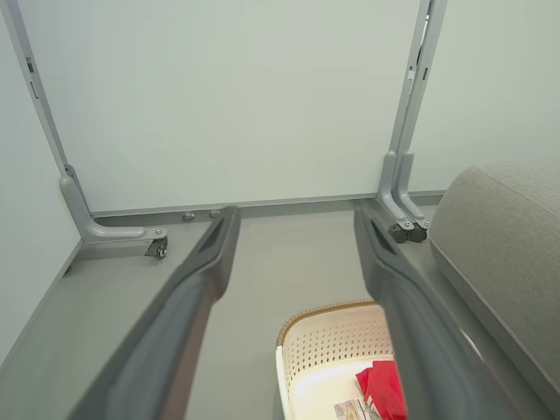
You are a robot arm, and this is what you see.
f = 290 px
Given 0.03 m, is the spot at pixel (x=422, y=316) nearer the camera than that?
no

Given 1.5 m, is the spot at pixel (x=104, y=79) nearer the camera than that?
yes

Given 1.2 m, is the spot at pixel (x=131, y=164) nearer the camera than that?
yes

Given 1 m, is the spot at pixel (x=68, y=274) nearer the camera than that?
yes

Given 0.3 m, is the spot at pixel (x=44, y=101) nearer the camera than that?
no

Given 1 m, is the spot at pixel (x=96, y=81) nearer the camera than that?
yes

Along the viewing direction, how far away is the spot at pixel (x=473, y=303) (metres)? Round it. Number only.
0.61

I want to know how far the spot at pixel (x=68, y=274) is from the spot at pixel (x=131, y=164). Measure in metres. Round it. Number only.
0.34

